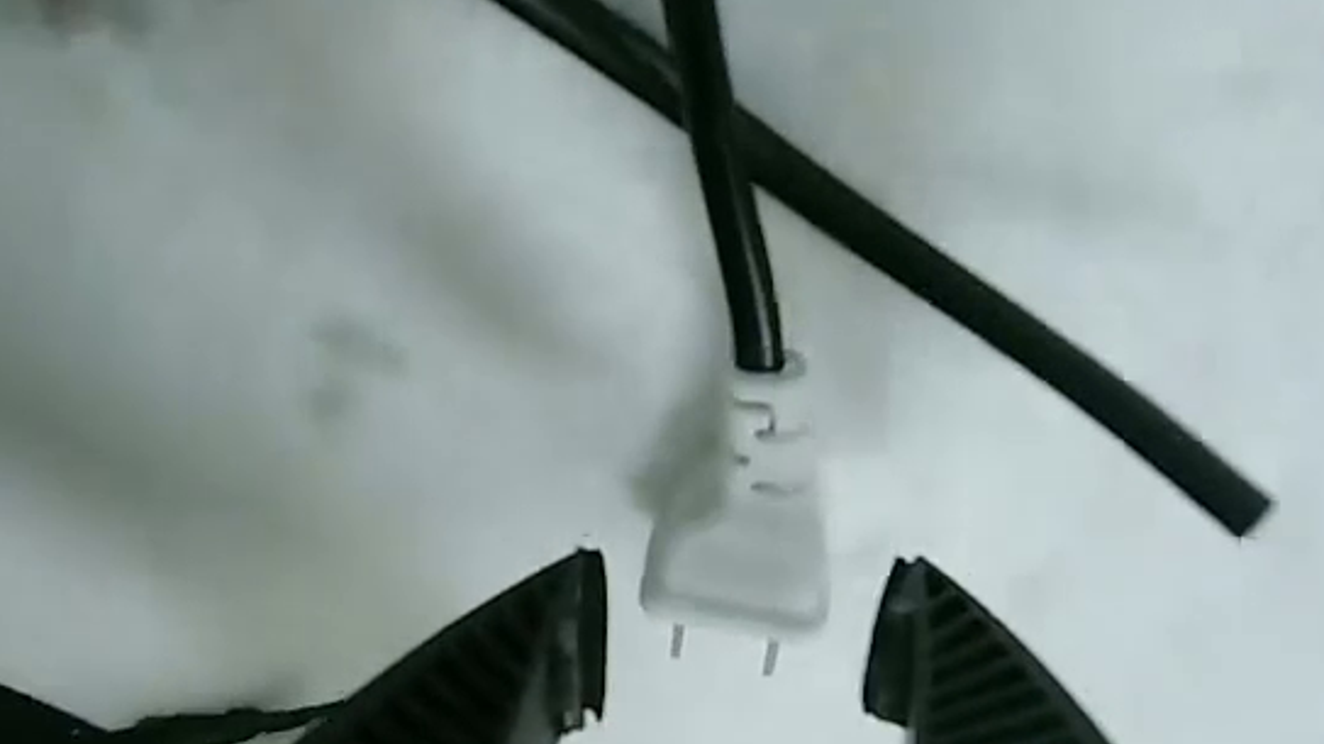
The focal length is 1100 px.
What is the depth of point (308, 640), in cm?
18.1
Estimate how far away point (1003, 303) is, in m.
0.111
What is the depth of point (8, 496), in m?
0.168
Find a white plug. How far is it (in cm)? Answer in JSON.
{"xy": [740, 554], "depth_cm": 13.2}
